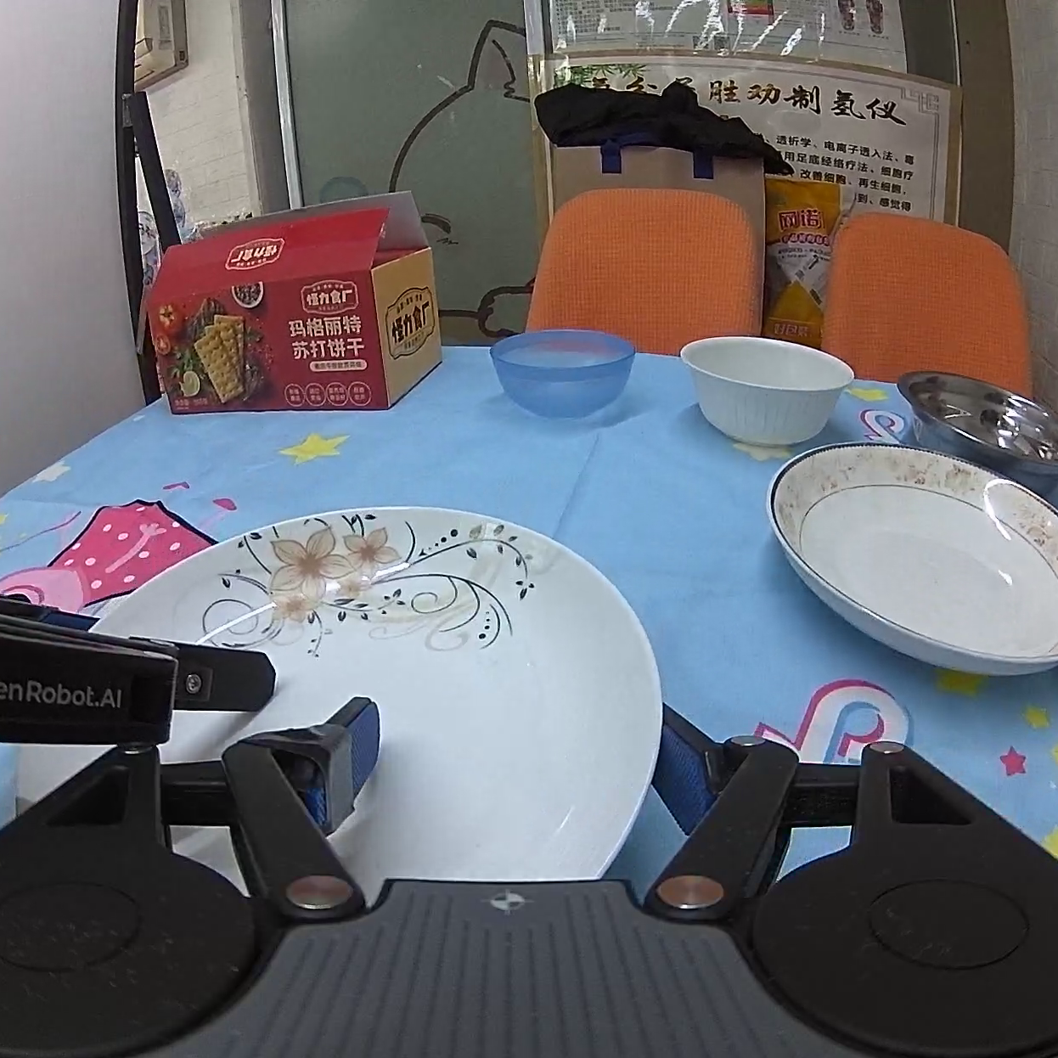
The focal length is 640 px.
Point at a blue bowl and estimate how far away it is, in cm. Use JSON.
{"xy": [562, 370], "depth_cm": 38.8}
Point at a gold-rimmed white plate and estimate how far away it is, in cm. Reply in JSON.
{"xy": [936, 553], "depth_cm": 26.7}
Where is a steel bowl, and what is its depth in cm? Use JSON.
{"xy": [995, 425], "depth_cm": 33.8}
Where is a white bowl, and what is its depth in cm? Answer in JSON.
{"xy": [766, 396], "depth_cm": 34.0}
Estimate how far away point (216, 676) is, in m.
0.15
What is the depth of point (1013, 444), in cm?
32.6
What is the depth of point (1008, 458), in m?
0.27
